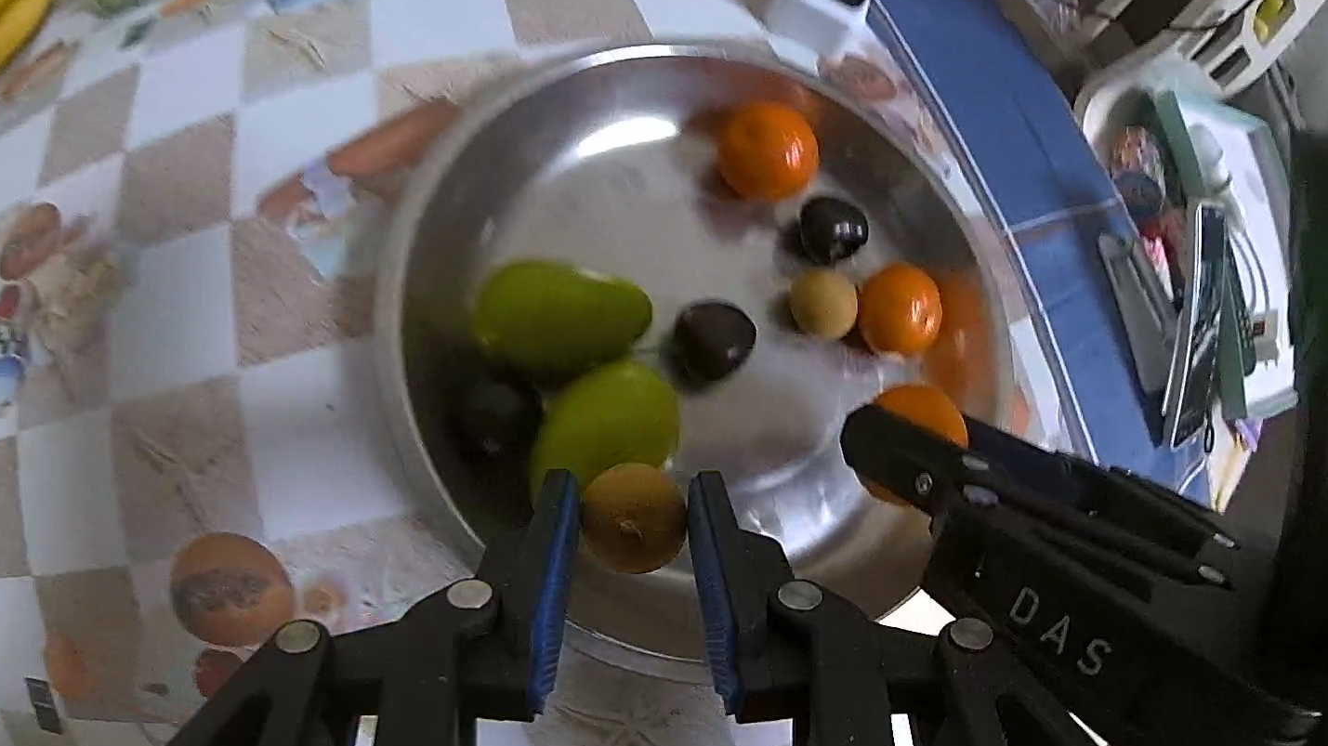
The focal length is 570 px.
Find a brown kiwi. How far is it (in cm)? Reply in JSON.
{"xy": [634, 515], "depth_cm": 11.9}
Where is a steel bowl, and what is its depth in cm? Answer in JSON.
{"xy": [587, 162], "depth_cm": 21.5}
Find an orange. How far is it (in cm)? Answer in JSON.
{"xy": [768, 145], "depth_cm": 19.9}
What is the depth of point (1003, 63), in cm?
32.3
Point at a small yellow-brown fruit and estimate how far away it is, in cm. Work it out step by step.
Pixel: (825, 300)
Edges: (820, 337), (826, 269)
Span in the image = sqrt((826 - 820)^2 + (337 - 269)^2) = 68 px
Actual span ≈ 2.5 cm
Depth = focal length * actual span / span in the image = 570 * 2.5 / 68 = 21.0 cm
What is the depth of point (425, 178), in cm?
16.8
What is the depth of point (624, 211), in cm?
21.3
